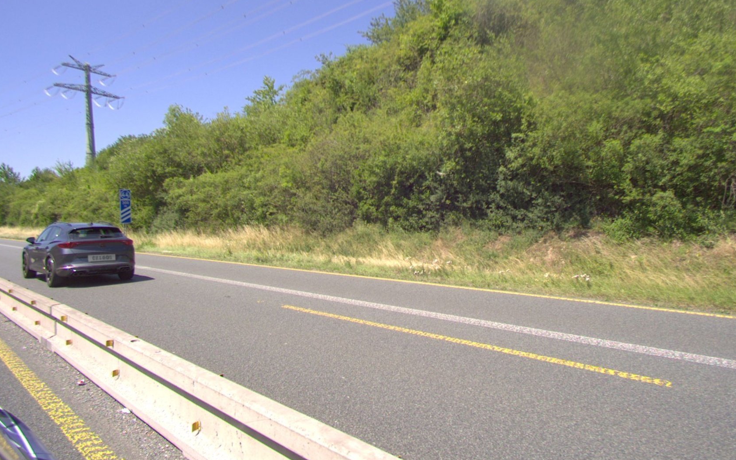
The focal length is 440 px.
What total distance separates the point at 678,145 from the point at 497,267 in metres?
4.93

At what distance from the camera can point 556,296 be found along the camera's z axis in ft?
28.3

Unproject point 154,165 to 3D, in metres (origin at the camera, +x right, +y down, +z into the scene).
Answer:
(-14.01, -4.13, 28.60)

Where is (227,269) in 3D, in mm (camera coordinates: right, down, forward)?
(-4486, 1232, 14099)

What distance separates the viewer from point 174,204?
2771 cm

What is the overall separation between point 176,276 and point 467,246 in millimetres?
8419

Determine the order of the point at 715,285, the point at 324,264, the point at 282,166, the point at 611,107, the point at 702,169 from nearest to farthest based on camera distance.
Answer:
the point at 715,285
the point at 702,169
the point at 611,107
the point at 324,264
the point at 282,166

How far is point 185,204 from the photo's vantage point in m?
25.8

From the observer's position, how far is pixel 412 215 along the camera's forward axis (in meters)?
15.1

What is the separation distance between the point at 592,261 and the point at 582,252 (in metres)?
0.88

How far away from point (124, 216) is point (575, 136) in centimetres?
2740

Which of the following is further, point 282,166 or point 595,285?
point 282,166

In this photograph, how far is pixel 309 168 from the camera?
777 inches

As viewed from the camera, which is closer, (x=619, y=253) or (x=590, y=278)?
(x=590, y=278)

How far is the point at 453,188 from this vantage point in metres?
14.2

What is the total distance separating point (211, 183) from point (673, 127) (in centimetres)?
2114

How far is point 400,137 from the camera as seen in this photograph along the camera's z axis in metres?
14.9

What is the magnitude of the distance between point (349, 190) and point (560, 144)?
8.22m

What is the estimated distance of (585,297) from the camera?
835 cm

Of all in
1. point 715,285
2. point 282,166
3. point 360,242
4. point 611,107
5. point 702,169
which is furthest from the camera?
point 282,166

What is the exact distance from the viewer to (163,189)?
28810 mm

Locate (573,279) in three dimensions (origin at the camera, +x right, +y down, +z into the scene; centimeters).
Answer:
(419, 97, 897)

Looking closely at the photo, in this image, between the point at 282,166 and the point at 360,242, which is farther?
the point at 282,166
